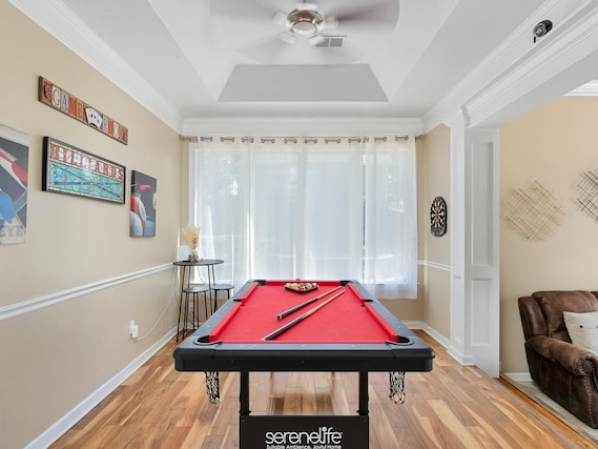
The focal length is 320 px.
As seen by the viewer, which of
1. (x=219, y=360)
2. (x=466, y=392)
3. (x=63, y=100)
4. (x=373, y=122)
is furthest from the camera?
(x=373, y=122)

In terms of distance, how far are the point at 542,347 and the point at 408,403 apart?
4.84 ft

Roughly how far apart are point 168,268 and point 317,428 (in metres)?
2.79

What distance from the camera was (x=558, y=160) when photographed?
3.45 metres

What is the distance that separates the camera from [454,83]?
3140mm

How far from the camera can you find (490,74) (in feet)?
8.84

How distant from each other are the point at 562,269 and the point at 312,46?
11.2 feet

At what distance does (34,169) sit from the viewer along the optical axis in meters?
1.87

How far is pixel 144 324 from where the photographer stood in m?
3.20

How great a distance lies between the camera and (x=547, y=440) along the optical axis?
6.72ft

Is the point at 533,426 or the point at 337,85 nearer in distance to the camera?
the point at 533,426

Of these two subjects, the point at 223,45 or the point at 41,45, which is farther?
the point at 223,45

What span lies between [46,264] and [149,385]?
4.49ft

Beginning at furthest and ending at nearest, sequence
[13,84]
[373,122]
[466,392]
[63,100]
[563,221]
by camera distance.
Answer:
[373,122] > [563,221] > [466,392] > [63,100] > [13,84]

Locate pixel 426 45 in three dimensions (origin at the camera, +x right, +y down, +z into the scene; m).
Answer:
(0.98, -1.38, 2.52)

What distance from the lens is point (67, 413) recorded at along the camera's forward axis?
2123mm

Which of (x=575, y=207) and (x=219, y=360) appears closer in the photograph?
(x=219, y=360)

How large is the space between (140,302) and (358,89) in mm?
3124

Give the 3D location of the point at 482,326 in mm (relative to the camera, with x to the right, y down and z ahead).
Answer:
(1813, 1005, 3212)

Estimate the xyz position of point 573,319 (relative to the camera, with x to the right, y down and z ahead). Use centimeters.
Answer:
(254, 87, 302)

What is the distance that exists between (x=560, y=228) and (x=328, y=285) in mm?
2558

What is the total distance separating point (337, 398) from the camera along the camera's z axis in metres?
2.50

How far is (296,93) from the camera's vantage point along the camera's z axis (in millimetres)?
3535
